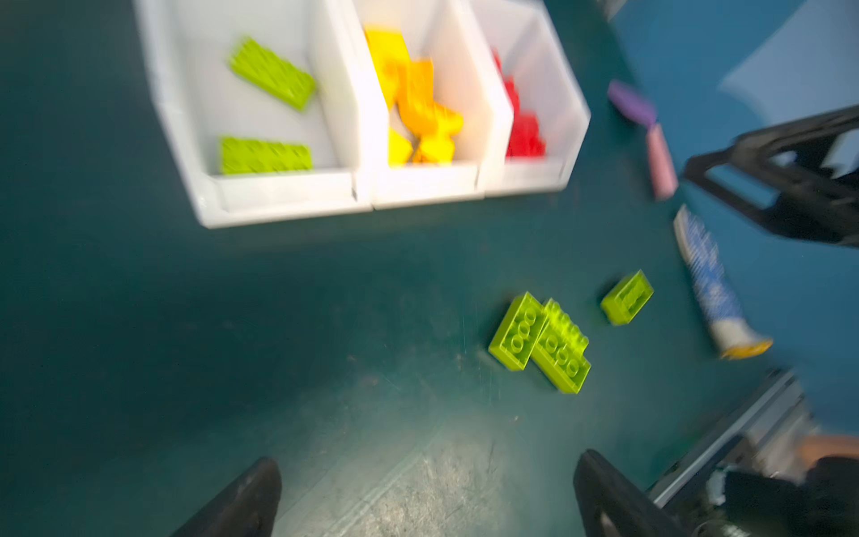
Hit the green lego at 246,155 sideways toward the farthest side edge of the frame. Which way is that, left or right?
A: right
B: left
A

Is it false that the small lime-green plastic brick at 255,62 sits right of the photo's centre?
A: yes
B: no
A

Viewing the camera frame correctly, on which side of the gripper is the green lego at 246,155, right or left?
A: left
B: right
A

